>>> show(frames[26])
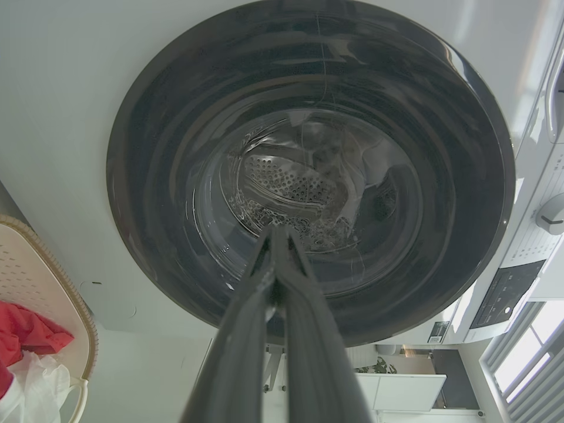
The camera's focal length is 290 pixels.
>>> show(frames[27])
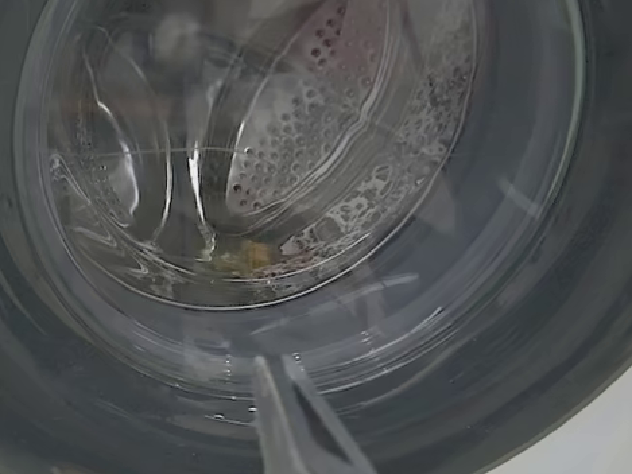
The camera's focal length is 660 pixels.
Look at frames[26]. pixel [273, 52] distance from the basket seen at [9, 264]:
45 cm.
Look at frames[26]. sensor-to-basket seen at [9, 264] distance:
37 cm.
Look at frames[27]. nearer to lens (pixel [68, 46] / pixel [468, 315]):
Pixel [68, 46].
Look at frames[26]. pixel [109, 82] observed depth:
36 cm.
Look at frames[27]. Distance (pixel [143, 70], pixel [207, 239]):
11 cm.
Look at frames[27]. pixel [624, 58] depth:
41 cm.
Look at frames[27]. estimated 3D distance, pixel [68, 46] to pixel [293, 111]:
14 cm.
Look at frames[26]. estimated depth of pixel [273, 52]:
30 cm.
